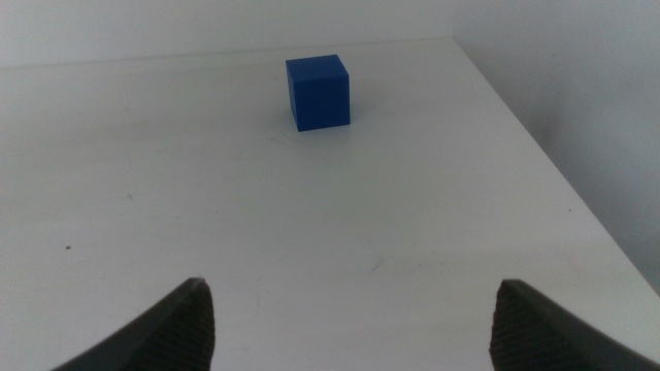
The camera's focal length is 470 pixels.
Query: Estimate the distance from the fingertips to the blue cube. Give it in inches. Answer in JSON.
Result: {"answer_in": 13}
